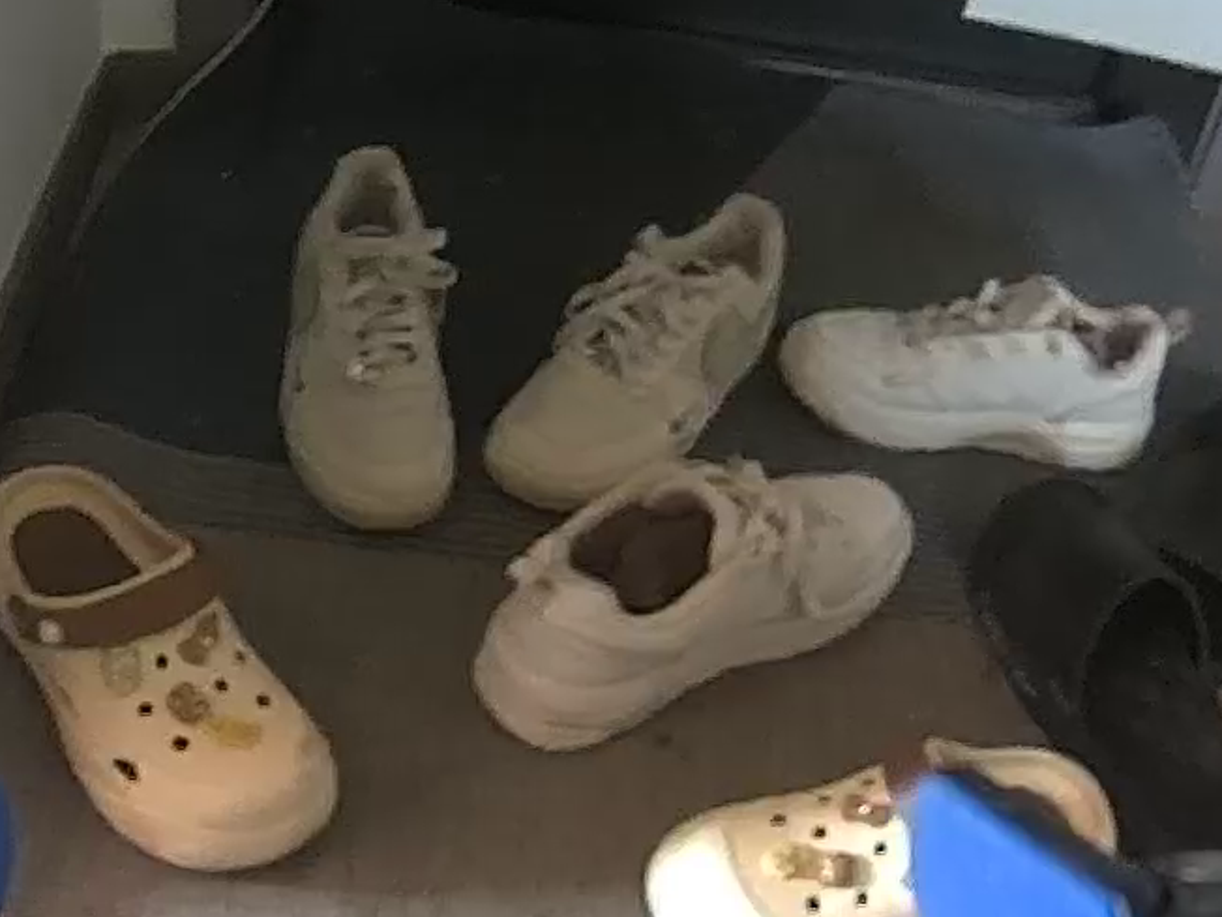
[request] Hey, how wide's the shoe at (696, 572)?
[reply] Approx. 11.8 centimeters.
[request] For my lab report, what is the width of the white chunky sneaker at (1029, 370)?
[reply] Approx. 11.4 centimeters.
[request] I'd like the distance from the camera to the white chunky sneaker at (1029, 370).
[reply] Approx. 89.5 centimeters.
